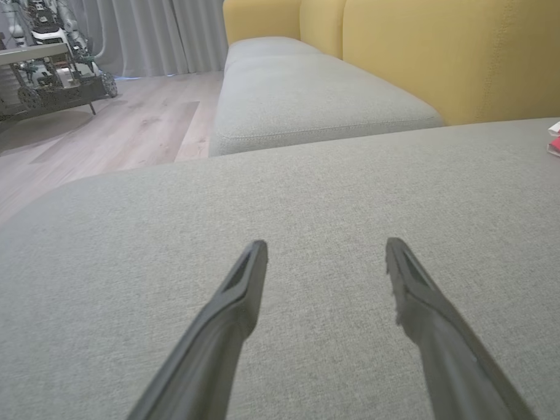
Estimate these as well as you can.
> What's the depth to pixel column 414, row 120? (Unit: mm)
It's 676 mm away.
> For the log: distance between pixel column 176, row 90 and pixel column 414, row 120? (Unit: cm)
Roughly 258.7 cm.
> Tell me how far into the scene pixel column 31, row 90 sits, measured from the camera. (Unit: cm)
About 242.9 cm.
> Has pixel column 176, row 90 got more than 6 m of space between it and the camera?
No.
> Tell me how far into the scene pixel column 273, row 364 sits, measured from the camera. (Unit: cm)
I'd estimate 19.0 cm.
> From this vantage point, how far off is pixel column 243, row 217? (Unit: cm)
Approximately 30.9 cm.
